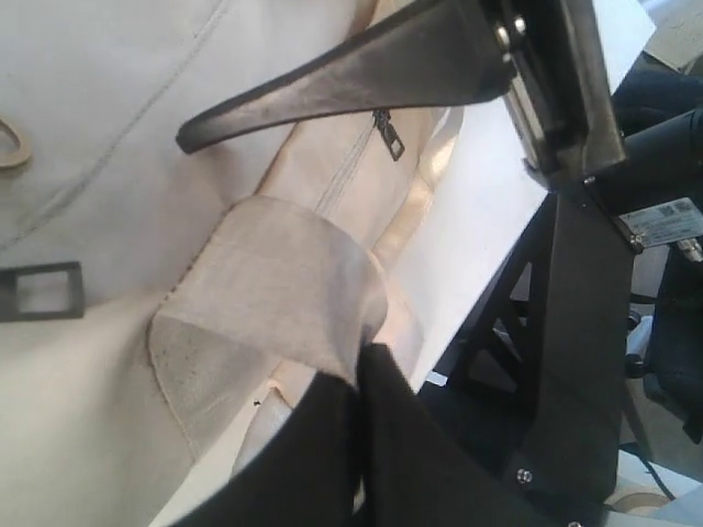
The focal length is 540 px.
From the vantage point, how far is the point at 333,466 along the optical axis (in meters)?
0.072

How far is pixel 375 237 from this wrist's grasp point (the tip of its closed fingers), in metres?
0.197

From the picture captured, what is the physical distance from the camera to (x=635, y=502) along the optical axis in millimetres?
503

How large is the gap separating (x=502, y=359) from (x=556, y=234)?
0.159 meters

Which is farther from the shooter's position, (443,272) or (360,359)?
(443,272)

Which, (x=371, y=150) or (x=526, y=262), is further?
(x=526, y=262)

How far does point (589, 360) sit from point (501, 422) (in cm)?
9.8

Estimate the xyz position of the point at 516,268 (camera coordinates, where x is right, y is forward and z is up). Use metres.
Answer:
(0.153, 0.496, -0.027)

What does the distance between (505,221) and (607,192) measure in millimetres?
104

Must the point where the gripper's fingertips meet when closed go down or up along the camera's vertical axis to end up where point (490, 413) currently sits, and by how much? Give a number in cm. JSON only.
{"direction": "down", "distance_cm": 13.6}

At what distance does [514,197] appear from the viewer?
429mm

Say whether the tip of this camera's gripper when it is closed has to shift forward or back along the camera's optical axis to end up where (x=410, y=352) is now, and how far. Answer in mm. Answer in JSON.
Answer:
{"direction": "forward", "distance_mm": 219}

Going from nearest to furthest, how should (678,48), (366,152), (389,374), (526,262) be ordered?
(389,374)
(366,152)
(526,262)
(678,48)

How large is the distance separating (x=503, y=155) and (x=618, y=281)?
0.154m

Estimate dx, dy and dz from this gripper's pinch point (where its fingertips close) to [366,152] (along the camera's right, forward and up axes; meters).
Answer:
(0.008, 0.178, 0.080)

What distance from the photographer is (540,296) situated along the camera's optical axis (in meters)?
0.476

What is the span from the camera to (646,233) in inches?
18.02

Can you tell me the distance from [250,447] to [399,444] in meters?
0.190

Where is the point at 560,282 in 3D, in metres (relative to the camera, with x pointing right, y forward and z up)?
(0.180, 0.463, -0.037)

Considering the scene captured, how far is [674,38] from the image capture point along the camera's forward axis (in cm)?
203.9

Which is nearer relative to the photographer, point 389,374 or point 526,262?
point 389,374

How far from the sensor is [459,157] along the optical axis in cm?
40.9

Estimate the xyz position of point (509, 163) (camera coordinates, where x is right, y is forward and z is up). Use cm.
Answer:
(12.8, 43.7, 6.1)

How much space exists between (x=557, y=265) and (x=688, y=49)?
206.5 centimetres

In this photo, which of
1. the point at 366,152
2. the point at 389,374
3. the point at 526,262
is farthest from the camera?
the point at 526,262

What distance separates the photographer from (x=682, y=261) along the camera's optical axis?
0.487m

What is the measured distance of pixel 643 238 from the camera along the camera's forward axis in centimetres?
46.3
